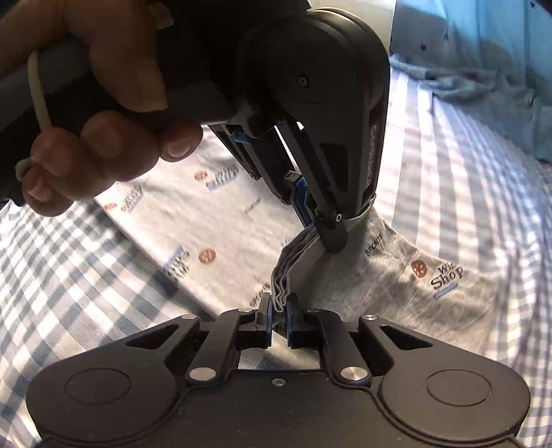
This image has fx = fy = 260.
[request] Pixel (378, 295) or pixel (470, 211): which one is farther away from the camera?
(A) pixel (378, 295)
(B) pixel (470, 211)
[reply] B
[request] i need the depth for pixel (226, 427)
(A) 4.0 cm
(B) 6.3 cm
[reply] A
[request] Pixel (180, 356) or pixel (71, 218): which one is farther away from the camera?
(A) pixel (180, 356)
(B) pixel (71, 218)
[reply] B
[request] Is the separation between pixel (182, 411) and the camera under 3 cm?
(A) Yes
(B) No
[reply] B
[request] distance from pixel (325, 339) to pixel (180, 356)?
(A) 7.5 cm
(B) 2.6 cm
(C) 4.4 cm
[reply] C
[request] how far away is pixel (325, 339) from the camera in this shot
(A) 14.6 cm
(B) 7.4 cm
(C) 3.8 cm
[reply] B
